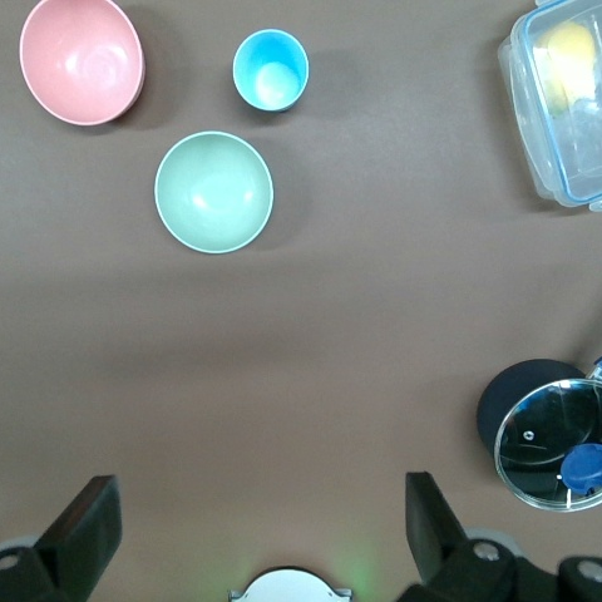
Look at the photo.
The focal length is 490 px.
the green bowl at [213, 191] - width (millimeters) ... 135
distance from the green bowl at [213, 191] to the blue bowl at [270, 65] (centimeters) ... 15.7
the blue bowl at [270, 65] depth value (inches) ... 21.8
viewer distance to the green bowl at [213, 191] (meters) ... 0.585
